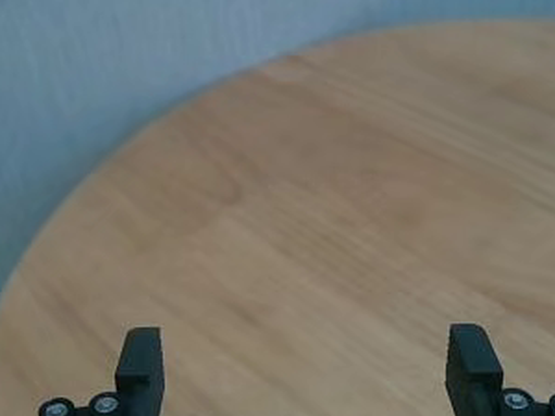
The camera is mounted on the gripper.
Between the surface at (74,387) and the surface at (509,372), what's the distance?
My estimate is 0.208 metres.
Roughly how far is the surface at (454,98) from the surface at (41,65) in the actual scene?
Roughly 0.282 metres.
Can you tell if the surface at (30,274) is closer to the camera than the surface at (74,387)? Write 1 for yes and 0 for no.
0
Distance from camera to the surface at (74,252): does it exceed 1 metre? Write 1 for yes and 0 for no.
0
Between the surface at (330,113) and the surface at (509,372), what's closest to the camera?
It's the surface at (509,372).
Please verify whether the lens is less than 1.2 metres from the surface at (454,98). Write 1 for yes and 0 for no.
1
